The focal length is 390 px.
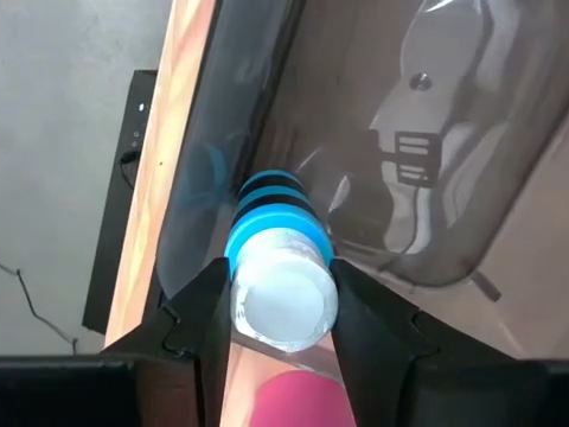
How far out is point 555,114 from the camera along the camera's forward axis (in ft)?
0.55

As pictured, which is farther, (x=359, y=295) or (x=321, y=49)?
(x=321, y=49)

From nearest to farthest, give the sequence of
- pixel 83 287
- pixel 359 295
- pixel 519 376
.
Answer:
pixel 519 376 < pixel 359 295 < pixel 83 287

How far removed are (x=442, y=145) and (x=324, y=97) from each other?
0.06m

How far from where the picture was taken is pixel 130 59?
1.01 metres

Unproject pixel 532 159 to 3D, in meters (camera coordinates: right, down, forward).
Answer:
(0.105, -0.023, 0.173)

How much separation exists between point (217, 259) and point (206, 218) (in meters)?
0.08

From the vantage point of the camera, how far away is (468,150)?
0.17m

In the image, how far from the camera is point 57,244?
3.913 feet

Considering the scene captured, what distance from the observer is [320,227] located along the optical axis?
0.369ft

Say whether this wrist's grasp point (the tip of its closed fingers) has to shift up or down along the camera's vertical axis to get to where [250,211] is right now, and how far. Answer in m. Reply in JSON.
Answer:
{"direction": "up", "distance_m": 0.021}

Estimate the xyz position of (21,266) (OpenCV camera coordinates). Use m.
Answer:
(-0.899, 0.181, 1.229)

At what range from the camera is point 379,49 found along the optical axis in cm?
16.6

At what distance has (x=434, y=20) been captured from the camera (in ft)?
0.53

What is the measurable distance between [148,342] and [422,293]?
162 millimetres

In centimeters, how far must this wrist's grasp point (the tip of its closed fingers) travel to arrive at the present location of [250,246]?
1.9

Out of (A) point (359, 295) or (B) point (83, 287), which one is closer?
(A) point (359, 295)

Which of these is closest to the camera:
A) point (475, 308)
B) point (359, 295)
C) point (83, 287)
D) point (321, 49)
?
point (359, 295)

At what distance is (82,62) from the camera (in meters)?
1.02

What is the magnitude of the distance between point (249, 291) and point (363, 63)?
0.12 m

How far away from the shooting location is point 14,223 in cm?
118.6

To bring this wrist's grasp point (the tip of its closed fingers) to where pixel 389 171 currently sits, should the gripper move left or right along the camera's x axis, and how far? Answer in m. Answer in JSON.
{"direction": "right", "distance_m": 0.047}

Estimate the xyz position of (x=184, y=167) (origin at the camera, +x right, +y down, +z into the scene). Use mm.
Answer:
(-43, -20, 162)

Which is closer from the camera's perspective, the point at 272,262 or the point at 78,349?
the point at 272,262

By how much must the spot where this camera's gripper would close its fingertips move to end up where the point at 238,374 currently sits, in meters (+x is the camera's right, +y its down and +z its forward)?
(-0.027, 0.072, 0.107)

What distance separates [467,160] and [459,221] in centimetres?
2.8

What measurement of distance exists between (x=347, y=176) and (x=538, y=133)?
80 mm
